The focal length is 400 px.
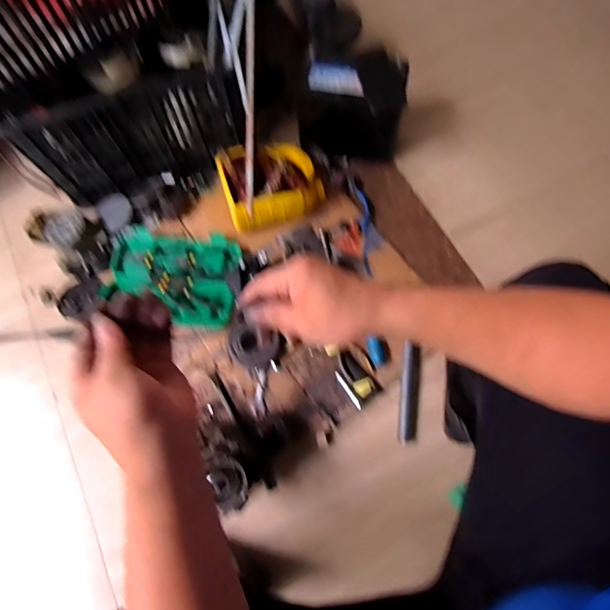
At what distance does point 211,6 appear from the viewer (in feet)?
2.738

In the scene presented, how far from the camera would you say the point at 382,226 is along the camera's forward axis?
973 mm

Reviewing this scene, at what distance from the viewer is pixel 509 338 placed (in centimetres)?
31.6

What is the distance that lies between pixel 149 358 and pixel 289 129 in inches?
35.38

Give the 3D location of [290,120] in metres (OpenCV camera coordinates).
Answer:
(-0.040, -0.493, 1.071)

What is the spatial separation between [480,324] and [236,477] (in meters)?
0.476

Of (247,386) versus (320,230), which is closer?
(247,386)

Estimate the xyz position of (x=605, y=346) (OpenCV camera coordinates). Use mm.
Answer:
(217, 30, 289)

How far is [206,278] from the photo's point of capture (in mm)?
917

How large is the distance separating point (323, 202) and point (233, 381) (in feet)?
1.516

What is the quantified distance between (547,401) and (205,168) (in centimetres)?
90.5

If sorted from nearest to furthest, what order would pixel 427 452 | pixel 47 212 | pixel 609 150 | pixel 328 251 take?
pixel 427 452
pixel 328 251
pixel 47 212
pixel 609 150

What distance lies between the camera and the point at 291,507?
2.553 ft

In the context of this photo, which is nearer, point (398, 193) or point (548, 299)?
point (548, 299)

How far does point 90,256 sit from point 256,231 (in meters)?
0.402

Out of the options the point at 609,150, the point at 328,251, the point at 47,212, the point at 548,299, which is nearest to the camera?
the point at 548,299

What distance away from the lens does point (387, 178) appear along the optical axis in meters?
1.016

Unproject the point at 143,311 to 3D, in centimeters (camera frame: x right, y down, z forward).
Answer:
(-13.7, 0.6, 33.9)

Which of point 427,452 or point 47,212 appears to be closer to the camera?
point 427,452

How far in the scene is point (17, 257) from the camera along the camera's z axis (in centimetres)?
102.2

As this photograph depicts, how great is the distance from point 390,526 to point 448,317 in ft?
2.046

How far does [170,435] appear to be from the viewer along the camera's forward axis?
298mm

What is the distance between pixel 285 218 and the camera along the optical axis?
0.940 meters
